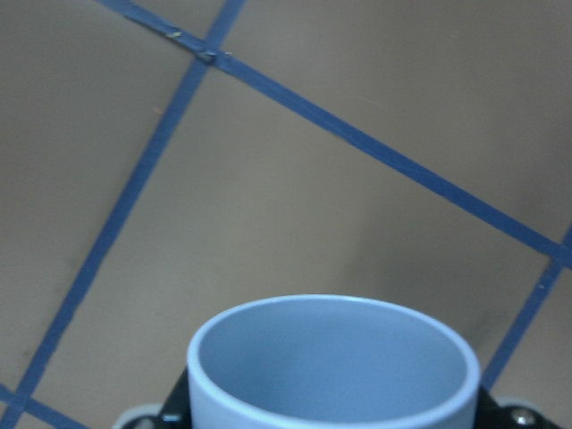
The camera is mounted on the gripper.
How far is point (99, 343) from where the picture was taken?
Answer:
9.8 in
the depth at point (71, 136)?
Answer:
9.5 in
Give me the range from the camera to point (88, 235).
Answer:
9.7 in
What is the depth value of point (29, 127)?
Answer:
9.5 in
